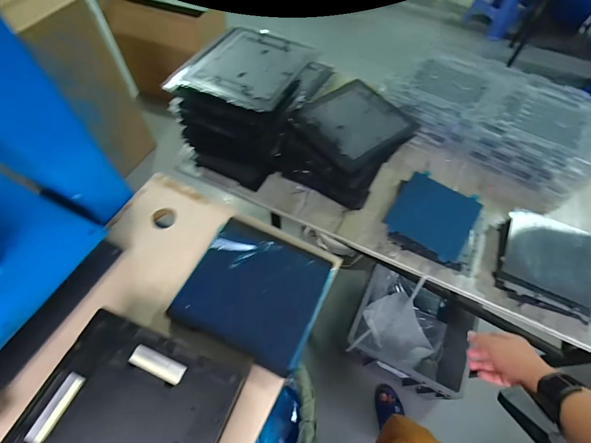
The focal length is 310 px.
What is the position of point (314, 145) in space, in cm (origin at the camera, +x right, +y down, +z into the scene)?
(4.7, -19.0, 78.5)

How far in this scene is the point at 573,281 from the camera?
706 mm

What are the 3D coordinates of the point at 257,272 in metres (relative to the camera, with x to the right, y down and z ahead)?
(-0.081, 0.107, 0.664)

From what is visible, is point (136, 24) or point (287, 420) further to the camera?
point (136, 24)

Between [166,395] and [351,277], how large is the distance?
1053 millimetres

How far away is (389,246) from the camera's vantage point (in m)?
0.781

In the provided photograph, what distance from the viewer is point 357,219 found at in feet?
2.669

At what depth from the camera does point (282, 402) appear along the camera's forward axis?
2.910ft

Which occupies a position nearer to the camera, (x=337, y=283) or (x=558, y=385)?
(x=558, y=385)

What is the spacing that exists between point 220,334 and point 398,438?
43.6 cm

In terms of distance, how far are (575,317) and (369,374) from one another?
0.850 metres

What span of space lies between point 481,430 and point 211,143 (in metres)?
1.600

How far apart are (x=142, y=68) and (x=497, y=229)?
7.702ft

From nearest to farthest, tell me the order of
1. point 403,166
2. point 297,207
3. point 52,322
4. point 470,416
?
point 52,322 < point 297,207 < point 403,166 < point 470,416

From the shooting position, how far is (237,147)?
825 mm

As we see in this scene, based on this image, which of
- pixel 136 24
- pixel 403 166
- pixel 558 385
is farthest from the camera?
pixel 136 24

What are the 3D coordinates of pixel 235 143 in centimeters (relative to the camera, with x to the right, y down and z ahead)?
(-15.7, -20.3, 81.8)

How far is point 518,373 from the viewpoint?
47.7cm

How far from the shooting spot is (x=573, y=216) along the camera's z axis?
0.853 meters

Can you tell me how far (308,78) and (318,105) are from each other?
0.242 m

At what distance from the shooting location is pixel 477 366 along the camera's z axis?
57.6 cm

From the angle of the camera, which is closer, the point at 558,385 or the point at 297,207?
the point at 558,385

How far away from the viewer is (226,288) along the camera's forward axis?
0.645 m
